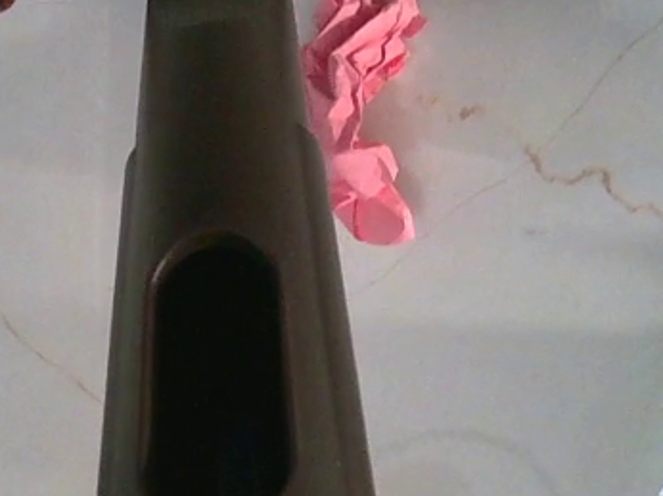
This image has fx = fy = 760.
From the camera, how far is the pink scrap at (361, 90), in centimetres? It's about 20.4 centimetres away.
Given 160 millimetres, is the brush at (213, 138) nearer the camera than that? yep
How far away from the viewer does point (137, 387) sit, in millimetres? About 64 millimetres from the camera.
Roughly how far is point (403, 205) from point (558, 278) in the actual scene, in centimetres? Just about 5.1 centimetres.
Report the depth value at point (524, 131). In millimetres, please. It's about 217 millimetres away.
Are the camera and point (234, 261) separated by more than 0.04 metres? yep
